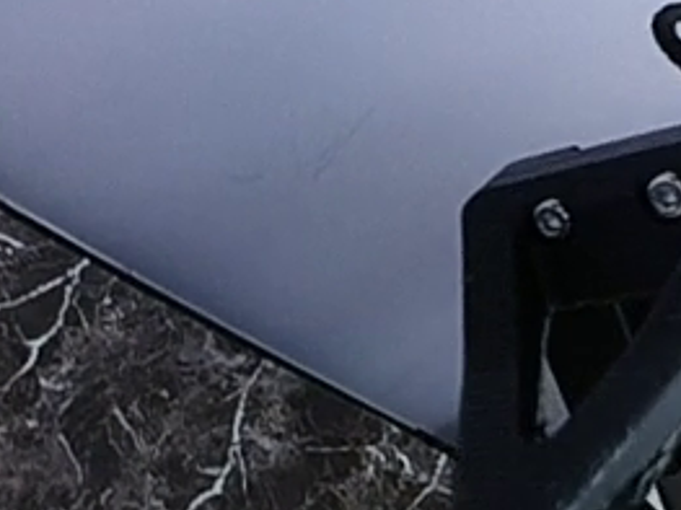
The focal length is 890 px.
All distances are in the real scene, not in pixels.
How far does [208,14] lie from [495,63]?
23.9 cm

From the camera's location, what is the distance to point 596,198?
14.1 cm

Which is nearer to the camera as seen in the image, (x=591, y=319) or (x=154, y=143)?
(x=591, y=319)

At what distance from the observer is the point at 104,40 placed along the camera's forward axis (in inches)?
29.46

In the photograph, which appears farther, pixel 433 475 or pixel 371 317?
pixel 371 317

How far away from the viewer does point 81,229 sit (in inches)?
32.63

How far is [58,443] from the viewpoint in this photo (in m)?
0.560

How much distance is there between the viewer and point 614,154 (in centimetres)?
13.9

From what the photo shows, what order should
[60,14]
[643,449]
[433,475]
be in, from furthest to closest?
[60,14] → [433,475] → [643,449]

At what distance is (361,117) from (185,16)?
0.172 meters

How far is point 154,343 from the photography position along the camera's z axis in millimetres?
687

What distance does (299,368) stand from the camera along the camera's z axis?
0.827 m

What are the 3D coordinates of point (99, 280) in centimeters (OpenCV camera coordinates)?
(-20.1, 2.0, 72.6)

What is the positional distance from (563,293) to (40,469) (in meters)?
0.473

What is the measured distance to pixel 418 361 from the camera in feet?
2.593

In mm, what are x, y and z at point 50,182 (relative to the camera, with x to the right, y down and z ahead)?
(-277, -71, 818)

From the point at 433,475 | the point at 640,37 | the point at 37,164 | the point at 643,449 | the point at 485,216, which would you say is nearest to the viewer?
the point at 643,449

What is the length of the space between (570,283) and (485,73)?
1.810ft

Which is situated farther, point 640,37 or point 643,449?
point 640,37

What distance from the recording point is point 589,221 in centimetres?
14.2

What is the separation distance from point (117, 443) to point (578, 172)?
501 mm

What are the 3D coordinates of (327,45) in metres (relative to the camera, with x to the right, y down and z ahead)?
(-0.012, -0.167, 0.698)

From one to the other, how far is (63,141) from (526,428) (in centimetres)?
74.8
